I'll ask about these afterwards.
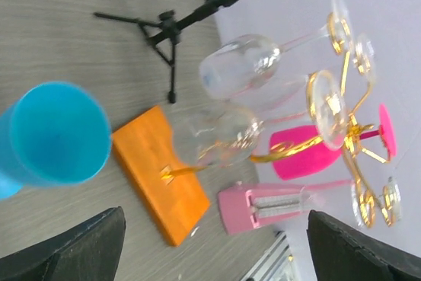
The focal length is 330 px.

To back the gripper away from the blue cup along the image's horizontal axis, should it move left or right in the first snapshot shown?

Right

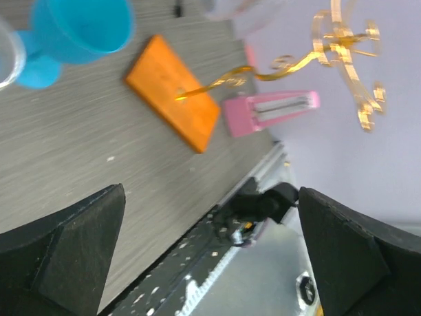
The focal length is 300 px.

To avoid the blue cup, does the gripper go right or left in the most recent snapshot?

Right

